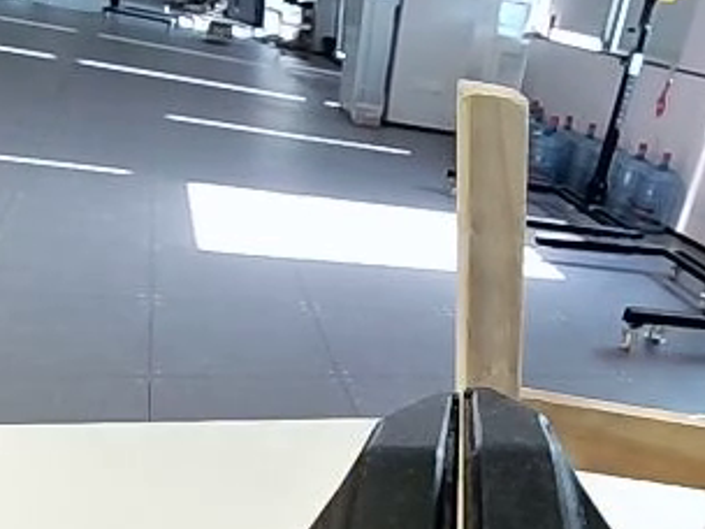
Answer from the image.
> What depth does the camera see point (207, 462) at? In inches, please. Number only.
15.8
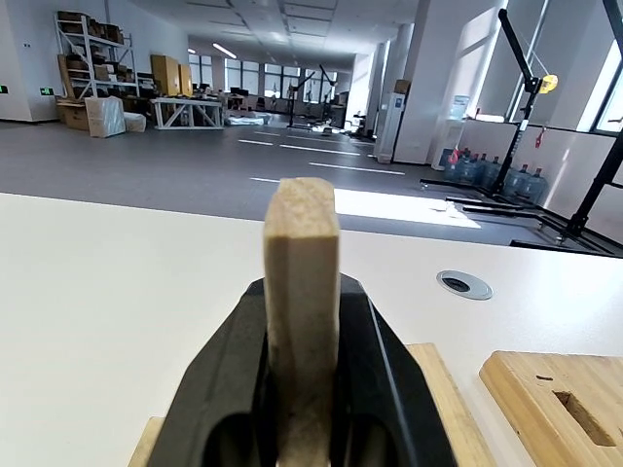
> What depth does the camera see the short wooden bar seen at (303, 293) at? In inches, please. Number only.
2.2
